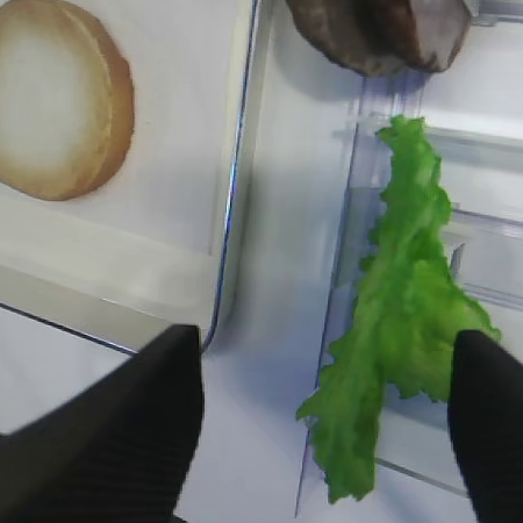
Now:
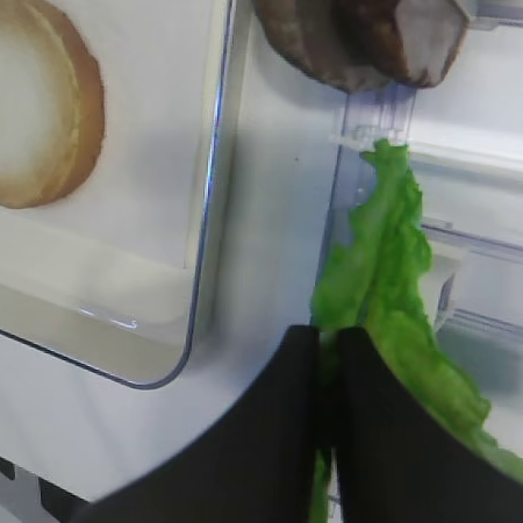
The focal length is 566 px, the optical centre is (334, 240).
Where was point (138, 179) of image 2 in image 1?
[165, 171]
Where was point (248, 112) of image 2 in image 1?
[268, 106]
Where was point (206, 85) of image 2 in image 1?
[230, 82]
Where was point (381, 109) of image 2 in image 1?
[393, 100]
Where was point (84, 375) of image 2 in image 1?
[110, 361]
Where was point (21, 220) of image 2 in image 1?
[53, 213]
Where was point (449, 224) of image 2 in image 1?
[457, 205]
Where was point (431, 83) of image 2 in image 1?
[440, 67]
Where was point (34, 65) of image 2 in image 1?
[70, 66]
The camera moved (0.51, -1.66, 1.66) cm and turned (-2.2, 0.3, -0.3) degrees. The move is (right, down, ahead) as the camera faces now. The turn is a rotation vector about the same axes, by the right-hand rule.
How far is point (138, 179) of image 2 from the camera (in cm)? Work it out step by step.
In image 1: (165, 171)
Lens distortion: small
Corrected for the turn = (165, 171) rotated by (2.2, -0.3, 0.3) degrees = (161, 148)
Parallax in y = 148 - 179 = -31 px
Pixels from centre = 148 - 240 = -92 px
Depth = (focal length · move down - pixels from centre · move ahead) / parallax = (566 · (-1.66) - (-92) · 1.66) / (-31) = (-939.56 - (-152.72)) / (-31) = -786.84 / (-31) = 25.4 cm
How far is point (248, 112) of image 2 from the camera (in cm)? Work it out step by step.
In image 1: (268, 106)
Lens distortion: small
Corrected for the turn = (268, 106) rotated by (2.2, -0.3, 0.3) degrees = (265, 82)
Parallax in y = 82 - 112 = -30 px
Pixels from centre = 82 - 240 = -158 px
Depth = (focal length · move down - pixels from centre · move ahead) / parallax = (566 · (-1.66) - (-158) · 1.66) / (-30) = (-939.56 - (-262.28)) / (-30) = -677.28 / (-30) = 22.6 cm
